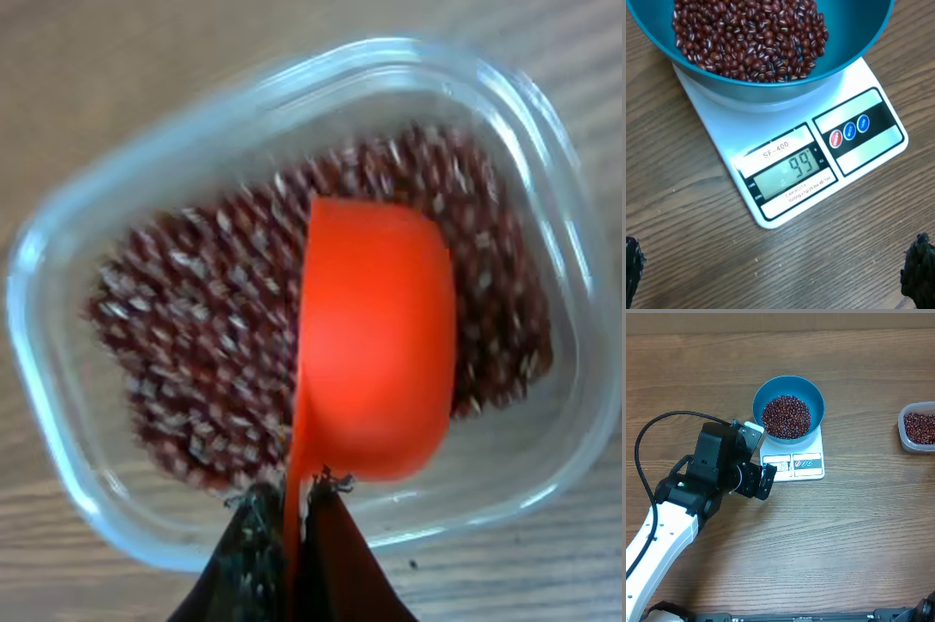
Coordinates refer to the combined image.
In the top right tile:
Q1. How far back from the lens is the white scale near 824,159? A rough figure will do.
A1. 0.23 m

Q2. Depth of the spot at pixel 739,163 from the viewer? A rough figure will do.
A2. 0.22 m

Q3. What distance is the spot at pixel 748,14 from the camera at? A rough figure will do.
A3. 0.21 m

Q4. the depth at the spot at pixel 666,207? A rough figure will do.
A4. 0.22 m

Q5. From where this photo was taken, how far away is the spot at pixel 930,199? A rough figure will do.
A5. 0.25 m

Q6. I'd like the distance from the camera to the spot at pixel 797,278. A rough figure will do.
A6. 0.22 m

